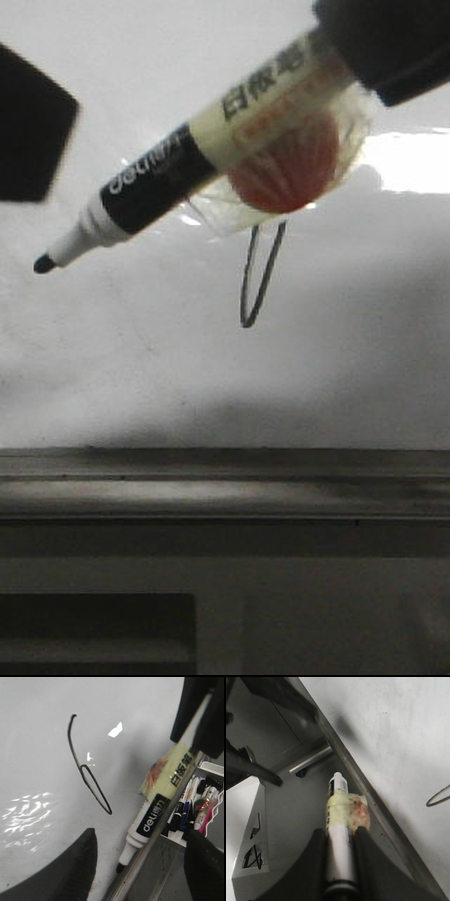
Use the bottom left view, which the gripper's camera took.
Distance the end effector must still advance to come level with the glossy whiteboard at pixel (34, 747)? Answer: 10.6cm forward.
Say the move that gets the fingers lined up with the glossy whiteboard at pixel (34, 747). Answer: Translate 9.3cm to the left and 2.7cm up.
